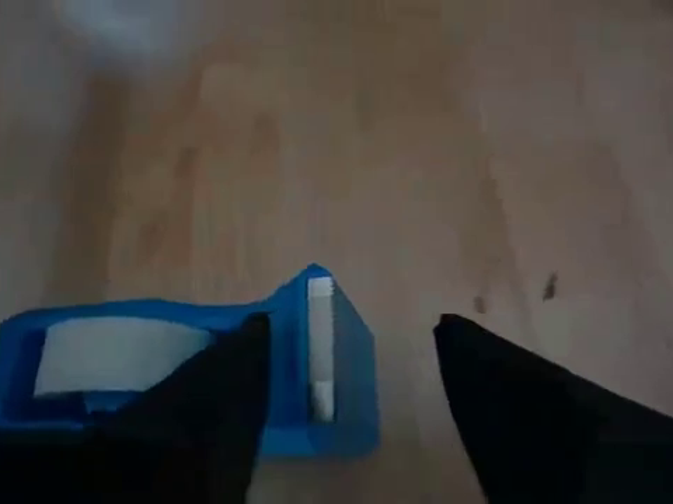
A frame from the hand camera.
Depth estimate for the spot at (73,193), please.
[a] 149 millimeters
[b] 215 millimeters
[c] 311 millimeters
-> [b]
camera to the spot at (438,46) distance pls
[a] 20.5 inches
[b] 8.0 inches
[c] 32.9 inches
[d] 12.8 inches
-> [b]
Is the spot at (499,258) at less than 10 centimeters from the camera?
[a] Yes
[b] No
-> [b]
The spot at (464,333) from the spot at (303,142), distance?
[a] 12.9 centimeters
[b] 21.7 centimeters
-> [a]
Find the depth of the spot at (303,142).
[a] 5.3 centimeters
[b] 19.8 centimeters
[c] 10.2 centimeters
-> [b]
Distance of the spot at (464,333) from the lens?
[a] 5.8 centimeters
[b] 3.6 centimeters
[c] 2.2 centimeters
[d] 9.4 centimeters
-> [d]
